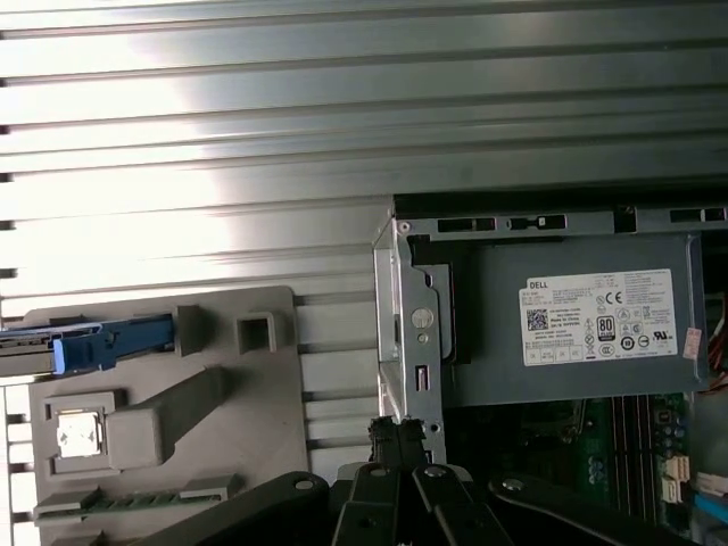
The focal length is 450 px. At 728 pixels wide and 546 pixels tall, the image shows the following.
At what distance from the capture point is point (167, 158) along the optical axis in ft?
1.21

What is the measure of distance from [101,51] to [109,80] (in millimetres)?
25

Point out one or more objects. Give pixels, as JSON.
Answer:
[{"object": "case", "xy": [393, 295]}]

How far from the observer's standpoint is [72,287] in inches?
14.40

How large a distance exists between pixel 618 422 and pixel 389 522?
1.110 feet

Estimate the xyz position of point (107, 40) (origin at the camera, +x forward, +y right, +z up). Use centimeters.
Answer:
(37.1, -21.3, 19.8)

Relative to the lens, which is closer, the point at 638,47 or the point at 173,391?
the point at 173,391

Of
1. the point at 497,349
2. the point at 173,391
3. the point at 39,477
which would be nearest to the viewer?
the point at 497,349

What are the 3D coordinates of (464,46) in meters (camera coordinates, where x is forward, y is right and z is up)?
(0.377, 0.085, 0.196)

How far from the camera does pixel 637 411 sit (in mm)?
354

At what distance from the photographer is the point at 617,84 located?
1.244 ft

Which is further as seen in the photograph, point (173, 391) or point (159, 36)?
point (159, 36)

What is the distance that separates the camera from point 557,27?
379 millimetres

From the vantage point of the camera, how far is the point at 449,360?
20.4 centimetres

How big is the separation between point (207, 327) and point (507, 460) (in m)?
0.26

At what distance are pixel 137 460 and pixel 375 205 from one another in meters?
0.25

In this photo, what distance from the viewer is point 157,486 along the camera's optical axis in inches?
14.07

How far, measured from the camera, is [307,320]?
37.0cm
